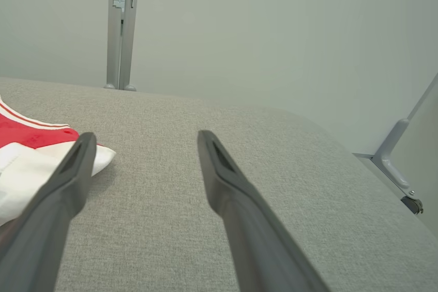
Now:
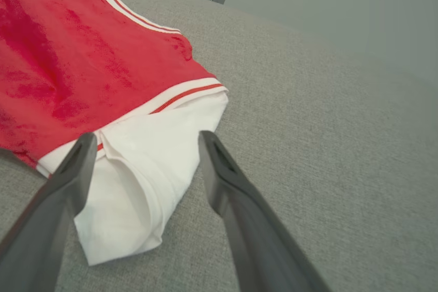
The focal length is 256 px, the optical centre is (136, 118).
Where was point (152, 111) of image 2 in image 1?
hidden
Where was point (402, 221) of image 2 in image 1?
hidden
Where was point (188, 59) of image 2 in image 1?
hidden
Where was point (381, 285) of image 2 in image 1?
out of view
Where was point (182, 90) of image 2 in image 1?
hidden
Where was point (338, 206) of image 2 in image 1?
[217, 272]
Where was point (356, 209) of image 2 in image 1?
[232, 269]
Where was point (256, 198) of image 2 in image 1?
on the gripper
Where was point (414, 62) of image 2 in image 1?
[290, 92]
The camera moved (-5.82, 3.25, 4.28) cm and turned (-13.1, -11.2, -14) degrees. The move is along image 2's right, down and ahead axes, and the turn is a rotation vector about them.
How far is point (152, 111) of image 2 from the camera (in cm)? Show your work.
In image 1: hidden, so can't triangulate
Depth by eye ≈ 18.7 cm
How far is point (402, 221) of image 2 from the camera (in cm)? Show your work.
In image 1: hidden, so can't triangulate
Depth by eye ≈ 16.9 cm
